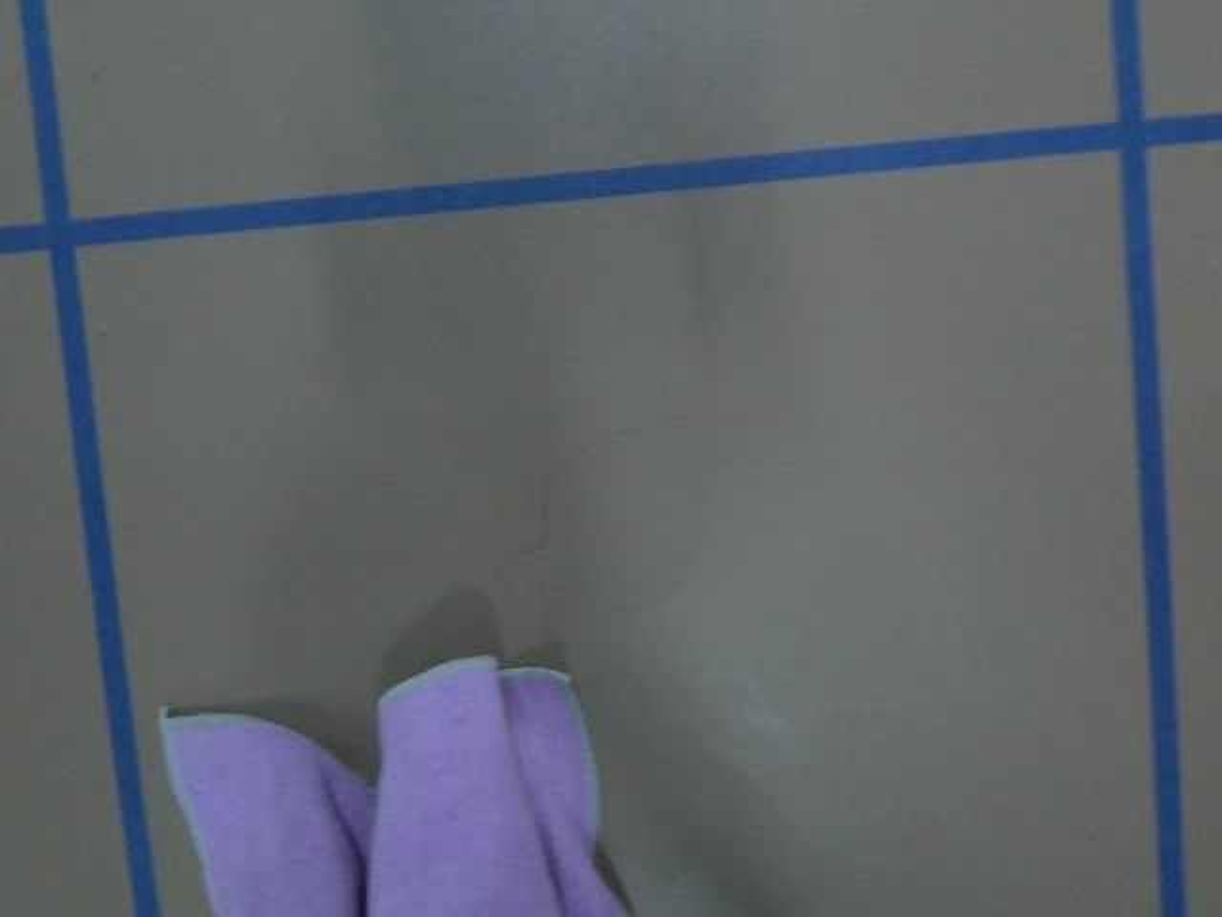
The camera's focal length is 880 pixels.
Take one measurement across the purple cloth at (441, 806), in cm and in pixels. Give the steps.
Actual span ~ 15.5 cm
Edges: (198, 852), (594, 778)
Span in the image = sqrt((594 - 198)**2 + (852 - 778)**2) = 403 px
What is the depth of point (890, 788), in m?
0.341
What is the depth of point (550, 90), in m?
0.325
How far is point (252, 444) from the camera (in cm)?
33.7
